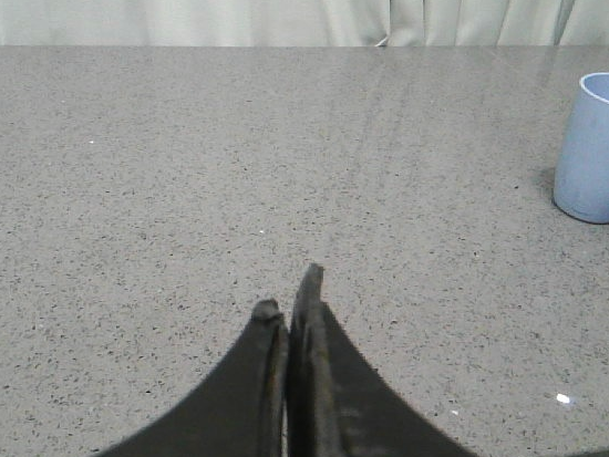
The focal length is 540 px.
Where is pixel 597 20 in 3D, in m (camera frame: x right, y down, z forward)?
(0.460, -0.327, 0.859)

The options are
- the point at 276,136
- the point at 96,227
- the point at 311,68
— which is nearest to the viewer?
the point at 96,227

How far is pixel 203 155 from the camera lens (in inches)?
20.31

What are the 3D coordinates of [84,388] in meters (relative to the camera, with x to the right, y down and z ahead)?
(-0.120, 0.088, 0.300)

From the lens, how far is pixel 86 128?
546mm

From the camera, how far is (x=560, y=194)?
0.465 meters

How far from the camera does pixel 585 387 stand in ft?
1.054

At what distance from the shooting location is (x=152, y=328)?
0.338 metres

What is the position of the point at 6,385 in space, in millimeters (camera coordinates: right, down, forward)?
(-163, 86, 298)

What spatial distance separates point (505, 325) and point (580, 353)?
45 mm

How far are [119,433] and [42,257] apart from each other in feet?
0.531

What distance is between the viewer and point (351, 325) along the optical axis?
0.349 metres

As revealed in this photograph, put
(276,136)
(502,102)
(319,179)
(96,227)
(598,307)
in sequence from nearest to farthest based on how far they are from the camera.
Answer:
(598,307) → (96,227) → (319,179) → (276,136) → (502,102)

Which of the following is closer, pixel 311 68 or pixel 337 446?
pixel 337 446

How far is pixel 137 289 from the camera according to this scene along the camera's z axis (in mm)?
365

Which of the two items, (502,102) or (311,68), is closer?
(502,102)

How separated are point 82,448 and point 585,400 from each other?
0.895ft

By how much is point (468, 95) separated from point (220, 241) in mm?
413

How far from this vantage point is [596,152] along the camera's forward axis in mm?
421

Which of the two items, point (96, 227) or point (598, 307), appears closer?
point (598, 307)

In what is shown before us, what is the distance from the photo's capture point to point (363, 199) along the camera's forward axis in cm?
47.0

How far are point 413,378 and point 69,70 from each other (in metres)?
0.569

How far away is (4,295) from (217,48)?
51.3 cm
